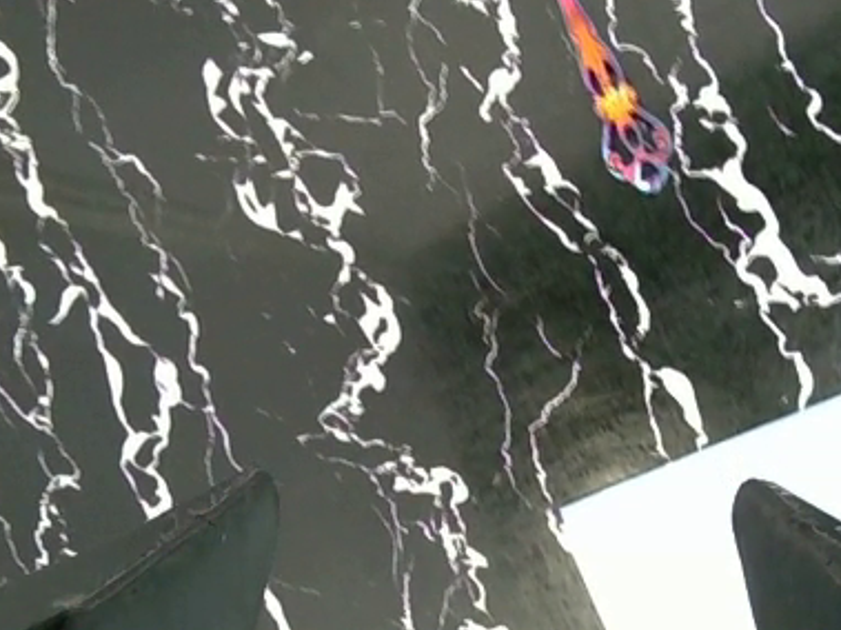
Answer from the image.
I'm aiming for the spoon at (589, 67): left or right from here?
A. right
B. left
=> A
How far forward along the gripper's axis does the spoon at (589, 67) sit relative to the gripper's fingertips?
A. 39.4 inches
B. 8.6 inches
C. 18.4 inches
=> B
